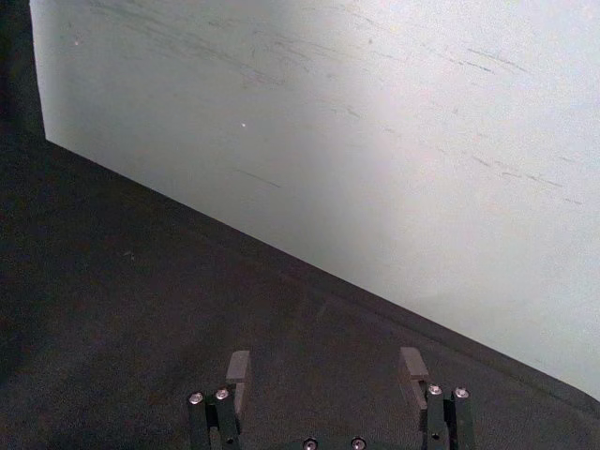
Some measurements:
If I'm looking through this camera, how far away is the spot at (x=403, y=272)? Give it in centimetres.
Approximately 71.3 cm.

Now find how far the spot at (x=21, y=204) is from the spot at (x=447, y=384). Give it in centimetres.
44.2 cm

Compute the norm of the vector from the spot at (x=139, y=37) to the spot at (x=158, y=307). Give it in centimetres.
That's roughly 63.1 cm.

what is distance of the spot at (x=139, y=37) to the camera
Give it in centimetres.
Close to 71.6 cm.

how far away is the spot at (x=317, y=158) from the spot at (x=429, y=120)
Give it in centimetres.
Roughly 20.5 cm.

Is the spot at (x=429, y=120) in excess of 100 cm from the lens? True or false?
false

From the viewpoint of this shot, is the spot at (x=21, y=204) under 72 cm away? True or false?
true

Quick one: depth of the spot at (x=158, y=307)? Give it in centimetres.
30.3 cm, roughly.

